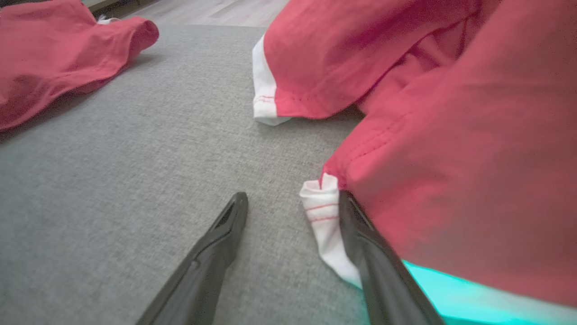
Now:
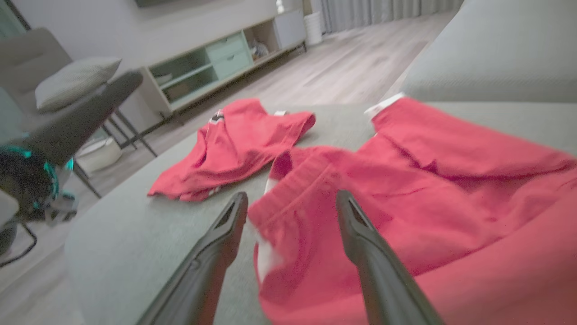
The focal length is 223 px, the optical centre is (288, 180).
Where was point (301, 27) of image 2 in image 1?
out of view
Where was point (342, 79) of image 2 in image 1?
[257, 14]
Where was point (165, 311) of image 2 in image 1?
on the gripper
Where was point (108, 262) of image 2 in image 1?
out of view
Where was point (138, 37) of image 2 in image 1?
out of view
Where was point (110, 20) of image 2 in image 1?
out of view
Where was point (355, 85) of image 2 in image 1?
[270, 22]
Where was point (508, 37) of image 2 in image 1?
out of view
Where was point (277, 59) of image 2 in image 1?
out of view
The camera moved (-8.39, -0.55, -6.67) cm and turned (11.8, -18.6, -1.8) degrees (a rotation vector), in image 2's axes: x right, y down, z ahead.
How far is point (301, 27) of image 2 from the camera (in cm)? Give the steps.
In image 1: out of view, so can't triangulate
Depth by eye ~ 260.7 cm
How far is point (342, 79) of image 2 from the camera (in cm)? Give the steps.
In image 1: (257, 14)
Lens distortion: small
Corrected for the turn = (257, 14) rotated by (-11.8, 18.6, 1.8) degrees = (334, 76)
Shift in x = 334 - 342 = -8 px, too small to triangulate
Depth by eye ~ 163.8 cm
